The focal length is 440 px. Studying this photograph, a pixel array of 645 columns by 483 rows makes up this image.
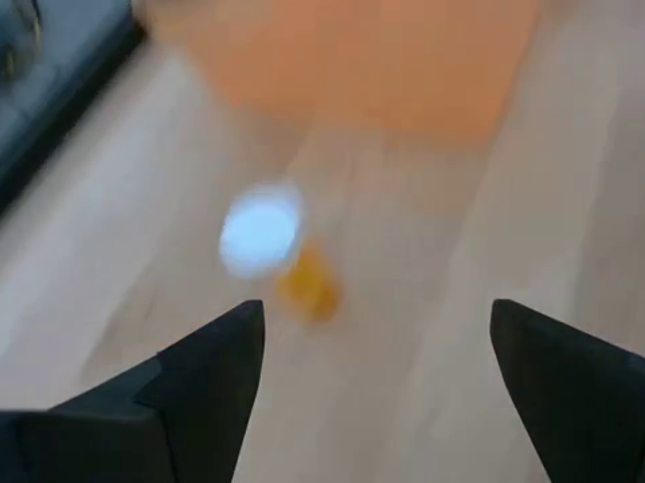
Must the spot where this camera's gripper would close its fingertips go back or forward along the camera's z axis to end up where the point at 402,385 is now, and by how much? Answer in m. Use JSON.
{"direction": "forward", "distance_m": 0.053}

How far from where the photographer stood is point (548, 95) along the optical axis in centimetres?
20.4

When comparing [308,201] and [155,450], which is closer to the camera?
[155,450]

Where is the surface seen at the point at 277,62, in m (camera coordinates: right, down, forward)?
(-0.021, -0.086, 0.210)

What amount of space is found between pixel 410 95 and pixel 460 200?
66mm

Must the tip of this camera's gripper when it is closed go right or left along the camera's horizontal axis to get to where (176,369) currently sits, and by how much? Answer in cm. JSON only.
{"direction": "left", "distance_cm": 3.8}

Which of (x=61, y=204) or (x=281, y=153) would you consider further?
(x=61, y=204)

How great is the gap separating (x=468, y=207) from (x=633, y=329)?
0.253 ft

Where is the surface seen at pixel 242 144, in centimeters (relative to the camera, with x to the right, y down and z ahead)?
(-4.4, -5.4, 24.3)

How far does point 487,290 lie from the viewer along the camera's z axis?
6.69 inches

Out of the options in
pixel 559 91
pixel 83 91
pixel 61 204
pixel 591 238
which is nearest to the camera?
pixel 591 238

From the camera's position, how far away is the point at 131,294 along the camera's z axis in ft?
0.704

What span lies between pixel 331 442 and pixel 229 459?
84 millimetres

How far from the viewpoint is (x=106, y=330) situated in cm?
20.8

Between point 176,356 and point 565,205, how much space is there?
0.166m

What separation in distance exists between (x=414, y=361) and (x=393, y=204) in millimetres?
72

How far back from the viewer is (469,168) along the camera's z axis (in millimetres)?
198

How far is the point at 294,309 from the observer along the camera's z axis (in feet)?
0.608

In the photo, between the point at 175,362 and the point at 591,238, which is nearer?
the point at 175,362

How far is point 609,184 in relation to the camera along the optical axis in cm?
17.6

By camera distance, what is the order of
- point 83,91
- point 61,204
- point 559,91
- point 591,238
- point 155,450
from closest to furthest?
1. point 155,450
2. point 591,238
3. point 559,91
4. point 61,204
5. point 83,91

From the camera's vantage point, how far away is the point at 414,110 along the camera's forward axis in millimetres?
217

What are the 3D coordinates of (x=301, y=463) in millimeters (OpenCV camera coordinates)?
(-8, 81, 158)

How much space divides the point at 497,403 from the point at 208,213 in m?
0.159

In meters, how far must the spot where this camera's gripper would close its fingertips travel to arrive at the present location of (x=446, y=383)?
0.066

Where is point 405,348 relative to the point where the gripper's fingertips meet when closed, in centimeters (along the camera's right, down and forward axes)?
(1.7, 2.1, 5.9)

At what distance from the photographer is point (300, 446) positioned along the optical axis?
161 millimetres
